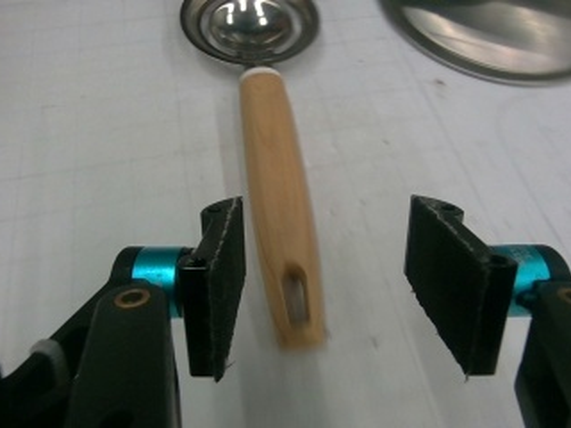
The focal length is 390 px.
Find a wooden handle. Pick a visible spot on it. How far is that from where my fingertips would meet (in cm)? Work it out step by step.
Where the fingertips would meet: pixel (317, 236), depth ≈ 11.2 cm
Wooden handle: pixel (281, 202), depth ≈ 14.8 cm
Forward = object depth − fingertip depth = 14.8 − 11.2 = 3.6 cm
Right of the fingertips ≈ -1.1 cm
Down from the fingertips ≈ -1.1 cm
Distance = √(forward² + right² + down²) = √(3.6² + (-1.1)² + (-1.1)²) = 3.9 cm
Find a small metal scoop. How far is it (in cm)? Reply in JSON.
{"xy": [252, 32], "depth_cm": 21.2}
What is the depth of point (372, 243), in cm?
16.1
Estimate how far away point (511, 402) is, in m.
0.13
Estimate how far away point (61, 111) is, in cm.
18.8
